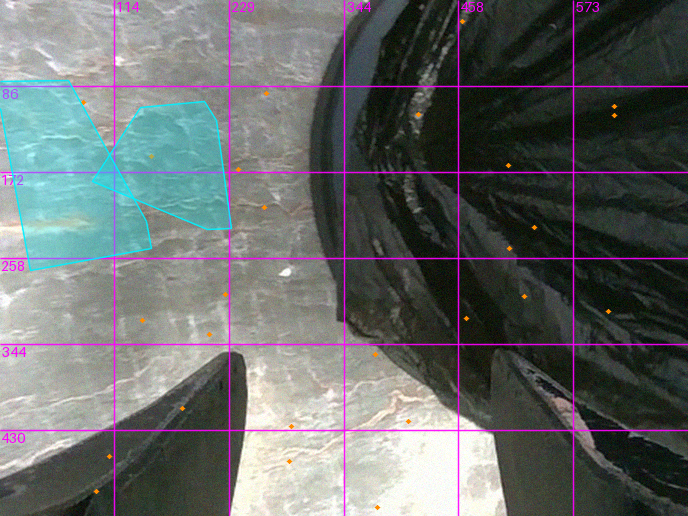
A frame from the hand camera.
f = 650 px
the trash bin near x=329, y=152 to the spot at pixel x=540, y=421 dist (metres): 0.197
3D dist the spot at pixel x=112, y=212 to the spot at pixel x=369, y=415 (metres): 0.143
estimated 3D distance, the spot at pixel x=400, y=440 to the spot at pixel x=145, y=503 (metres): 0.235
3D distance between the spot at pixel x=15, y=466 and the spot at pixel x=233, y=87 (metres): 0.170
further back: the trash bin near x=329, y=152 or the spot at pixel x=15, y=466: trash bin near x=329, y=152
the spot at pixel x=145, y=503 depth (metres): 0.083
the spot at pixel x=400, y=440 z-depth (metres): 0.305
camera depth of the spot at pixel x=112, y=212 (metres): 0.255
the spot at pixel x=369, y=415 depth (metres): 0.298
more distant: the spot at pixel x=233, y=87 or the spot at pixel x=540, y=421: spot at pixel x=233, y=87
